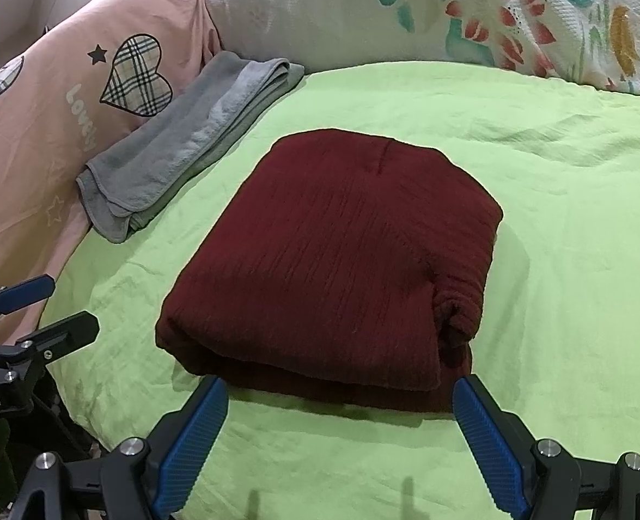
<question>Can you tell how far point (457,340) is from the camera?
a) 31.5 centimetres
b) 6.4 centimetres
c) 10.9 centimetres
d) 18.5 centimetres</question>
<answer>d</answer>
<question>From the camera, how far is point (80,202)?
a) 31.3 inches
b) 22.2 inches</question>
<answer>b</answer>
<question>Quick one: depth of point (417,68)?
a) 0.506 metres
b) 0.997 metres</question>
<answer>a</answer>
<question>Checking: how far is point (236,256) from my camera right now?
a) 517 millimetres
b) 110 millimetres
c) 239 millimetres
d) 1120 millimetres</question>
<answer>c</answer>
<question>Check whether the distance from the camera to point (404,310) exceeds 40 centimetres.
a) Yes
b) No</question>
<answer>b</answer>
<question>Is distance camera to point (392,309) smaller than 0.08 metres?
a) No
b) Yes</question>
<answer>a</answer>
